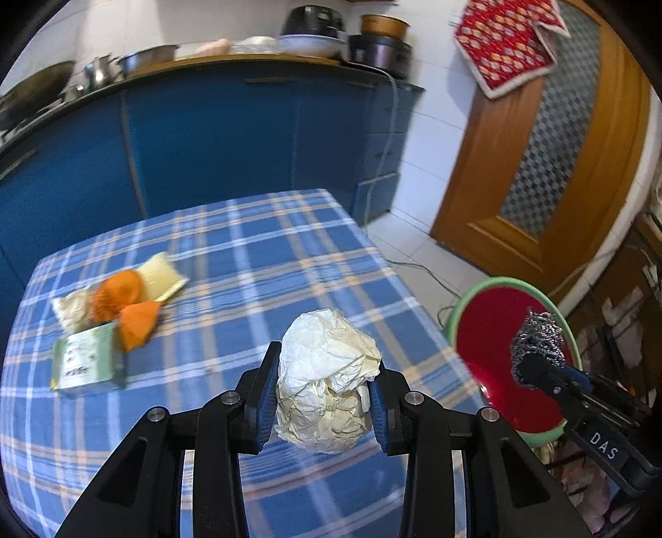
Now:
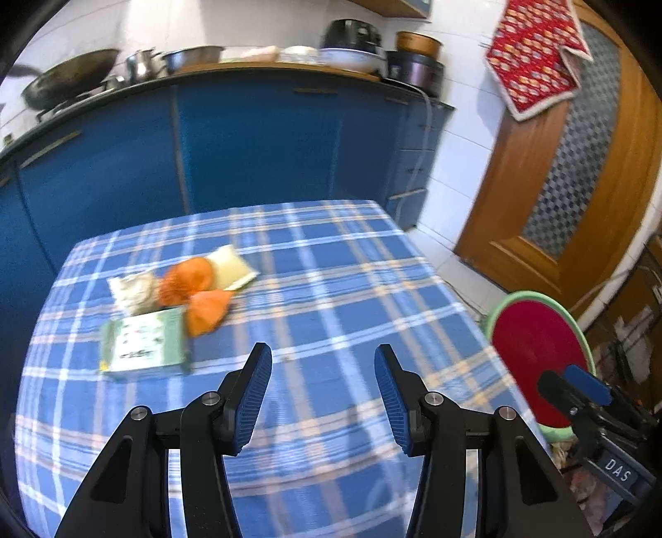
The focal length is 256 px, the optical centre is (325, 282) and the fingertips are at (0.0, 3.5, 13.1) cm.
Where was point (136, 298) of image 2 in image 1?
[74, 317]
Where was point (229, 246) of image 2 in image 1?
[161, 253]
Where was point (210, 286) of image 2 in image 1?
[138, 299]
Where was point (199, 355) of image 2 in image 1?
[132, 369]
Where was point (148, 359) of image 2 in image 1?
[86, 376]
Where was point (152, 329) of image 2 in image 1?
[88, 346]
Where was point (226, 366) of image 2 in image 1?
[156, 380]
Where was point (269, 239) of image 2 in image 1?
[207, 241]
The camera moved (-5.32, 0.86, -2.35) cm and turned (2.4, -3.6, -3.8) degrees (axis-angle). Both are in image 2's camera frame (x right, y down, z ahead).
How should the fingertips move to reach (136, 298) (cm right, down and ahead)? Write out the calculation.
Match in image 1: (74, 317)
Lens distortion: too large to triangulate
Depth ≈ 18.5 cm
Right of the camera ≈ -17.1 cm
Down from the camera ≈ 1.4 cm
Offset = (right, down, depth) - fingertips = (-17.1, 1.4, 18.5) - (0.0, 3.5, 13.1) = (-17.1, -2.1, 5.4) cm
Is that point where the fingertips would close? no
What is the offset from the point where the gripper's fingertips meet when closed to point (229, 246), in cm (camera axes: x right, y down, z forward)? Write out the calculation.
Match in image 1: (161, 253)
Lens distortion: too large to triangulate
Depth ≈ 27.1 cm
Right of the camera ≈ -10.8 cm
Down from the camera ≈ -4.1 cm
Offset = (right, down, depth) - fingertips = (-10.8, -4.1, 27.1) - (0.0, 3.5, 13.1) = (-10.8, -7.6, 14.0) cm
Is that point where the fingertips would close? no
